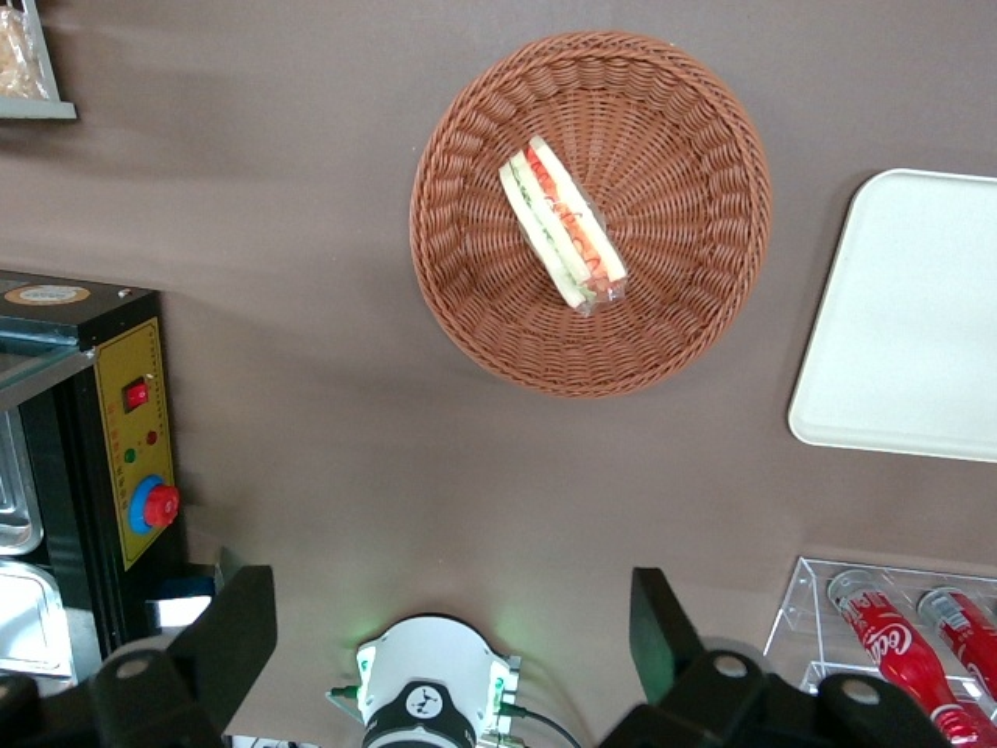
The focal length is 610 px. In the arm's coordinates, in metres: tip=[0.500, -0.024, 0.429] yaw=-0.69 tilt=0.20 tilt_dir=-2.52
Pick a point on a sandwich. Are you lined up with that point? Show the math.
Sandwich: at (563, 222)
Where the gripper would land: (509, 277)
Offset right in the picture ≈ 0.043 m
Offset up in the picture ≈ 0.058 m
Picture right, in the arm's axes = (cos(yaw), sin(yaw)) = (cos(-0.69), sin(-0.69)) = (0.771, -0.637)
Picture up, in the arm's axes = (-sin(yaw), cos(yaw)) = (0.637, 0.771)
Move = offset right * picture right + offset up * picture up = 0.043 * (0.771, -0.637) + 0.058 * (0.637, 0.771) = (0.070, 0.017) m
Goal = tip + move = (0.500, -0.024) + (0.070, 0.017) = (0.570, -0.007) m
Length of the move = sqrt(0.070^2 + 0.017^2) = 0.072 m
Lined up (within 0.02 m)? 0.072 >= 0.02, so no
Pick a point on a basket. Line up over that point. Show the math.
Basket: at (686, 296)
Where the gripper would land: (509, 277)
Offset right in the picture ≈ 0.159 m
Offset up in the picture ≈ -0.015 m
Picture right, in the arm's axes = (cos(yaw), sin(yaw)) = (cos(-0.69), sin(-0.69)) = (0.771, -0.637)
Picture up, in the arm's axes = (-sin(yaw), cos(yaw)) = (0.637, 0.771)
Move = offset right * picture right + offset up * picture up = 0.159 * (0.771, -0.637) + (-0.015) * (0.637, 0.771) = (0.113, -0.113) m
Goal = tip + move = (0.500, -0.024) + (0.113, -0.113) = (0.613, -0.137) m
Length of the move = sqrt(0.113^2 + (-0.113)^2) = 0.160 m
Already lined up (within 0.02 m)? 0.160 >= 0.02, so no
